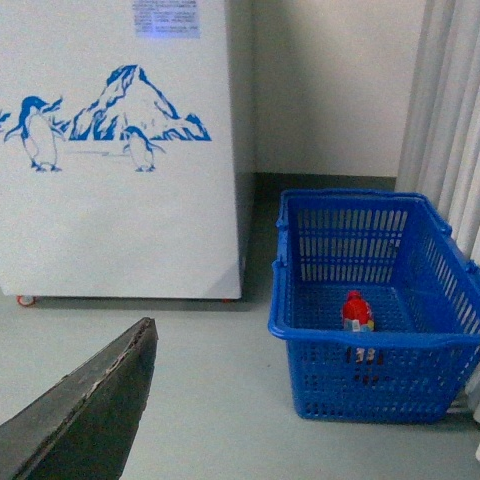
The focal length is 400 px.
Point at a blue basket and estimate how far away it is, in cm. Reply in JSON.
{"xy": [381, 244], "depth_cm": 94.8}
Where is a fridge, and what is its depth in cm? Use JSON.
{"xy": [108, 150], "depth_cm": 71.1}
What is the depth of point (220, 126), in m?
0.698
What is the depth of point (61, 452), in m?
0.065
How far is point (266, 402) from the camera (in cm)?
74.1
